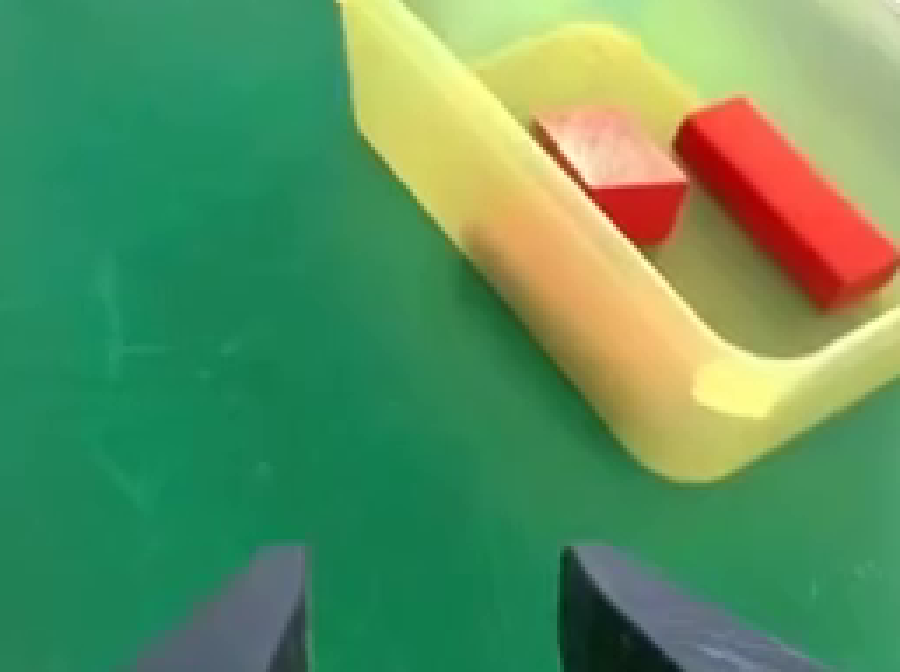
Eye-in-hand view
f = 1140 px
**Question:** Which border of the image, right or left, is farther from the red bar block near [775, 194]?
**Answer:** left

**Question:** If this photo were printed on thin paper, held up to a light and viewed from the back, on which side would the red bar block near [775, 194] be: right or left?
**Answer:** left

